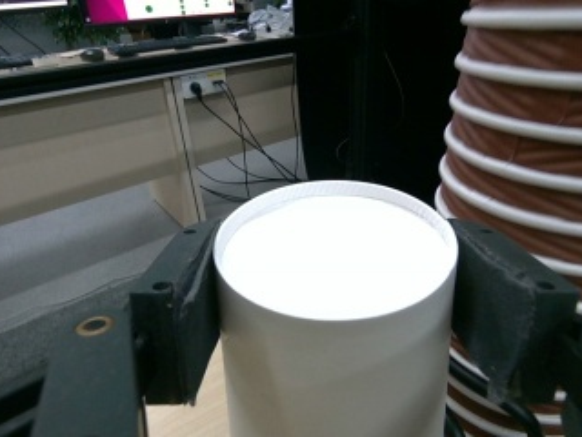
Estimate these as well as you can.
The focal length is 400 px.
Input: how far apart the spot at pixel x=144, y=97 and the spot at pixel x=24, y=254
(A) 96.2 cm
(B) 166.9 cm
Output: (A)
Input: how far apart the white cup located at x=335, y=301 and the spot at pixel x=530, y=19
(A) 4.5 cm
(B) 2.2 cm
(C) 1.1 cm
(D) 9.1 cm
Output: (D)
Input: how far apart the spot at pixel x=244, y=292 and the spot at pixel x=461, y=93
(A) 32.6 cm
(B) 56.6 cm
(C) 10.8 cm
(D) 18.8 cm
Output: (C)
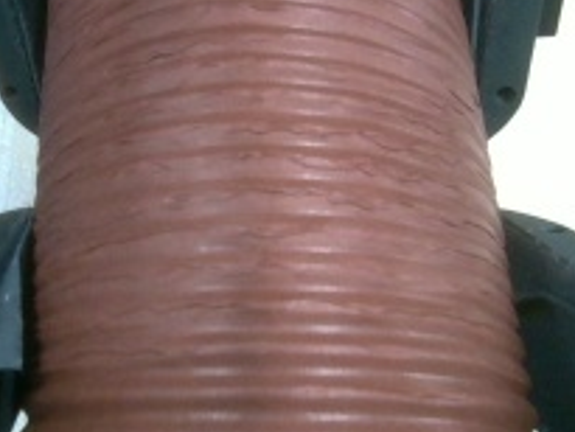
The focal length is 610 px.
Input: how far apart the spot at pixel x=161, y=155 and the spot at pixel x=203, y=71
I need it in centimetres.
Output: 1.1 cm
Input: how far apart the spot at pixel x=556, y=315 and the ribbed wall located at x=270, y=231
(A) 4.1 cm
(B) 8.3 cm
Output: (A)
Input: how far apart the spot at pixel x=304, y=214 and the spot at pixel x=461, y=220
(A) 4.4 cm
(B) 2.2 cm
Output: (B)
